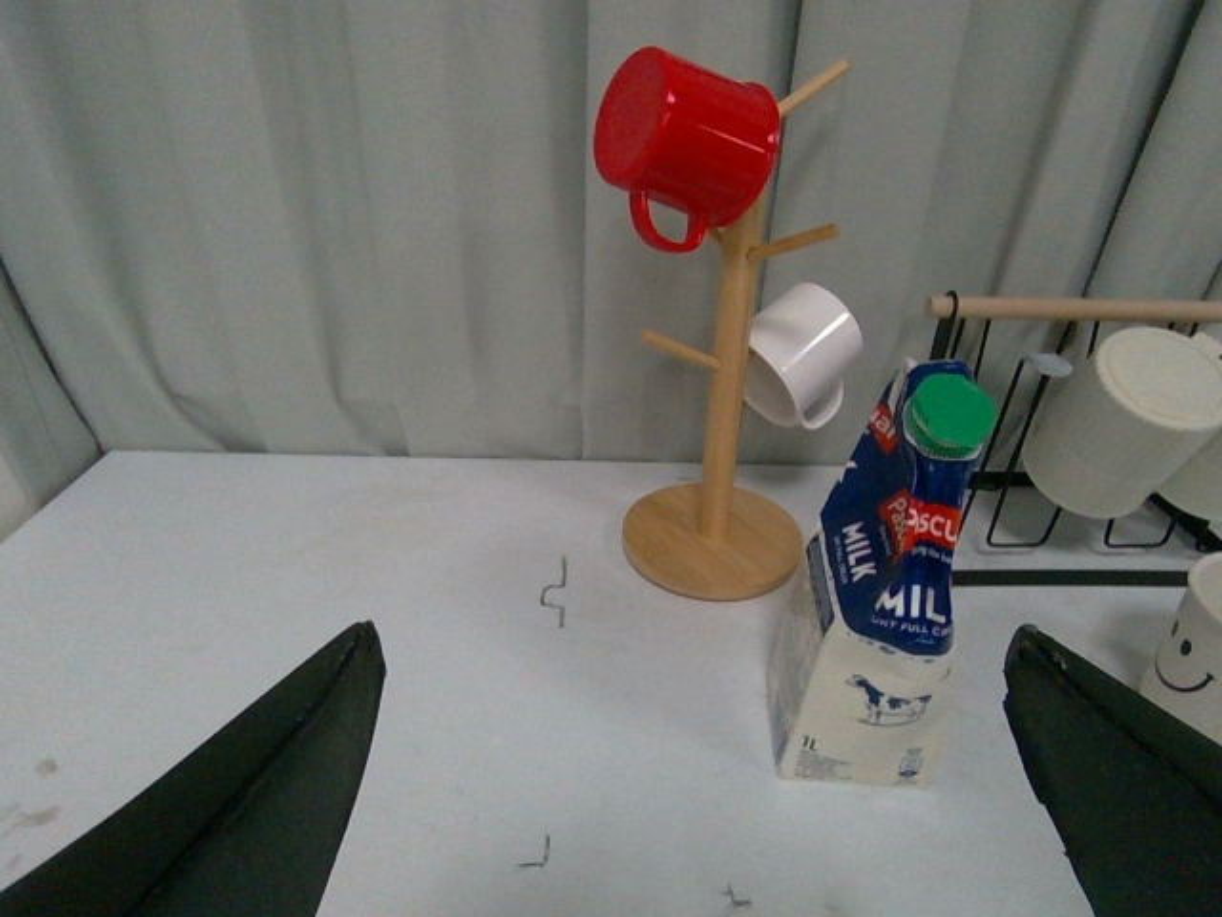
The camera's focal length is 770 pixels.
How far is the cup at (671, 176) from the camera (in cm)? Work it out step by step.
Actual span: about 8.2 cm
Endpoints: (648, 243), (709, 72)
Apparent span = sqrt((709 - 648)^2 + (243 - 72)^2) = 182 px
Depth = focal length * actual span / apparent span = 770 * 8.2 / 182 = 34.7 cm
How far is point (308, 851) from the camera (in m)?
0.082
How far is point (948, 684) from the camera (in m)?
0.321
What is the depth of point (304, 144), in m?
0.470
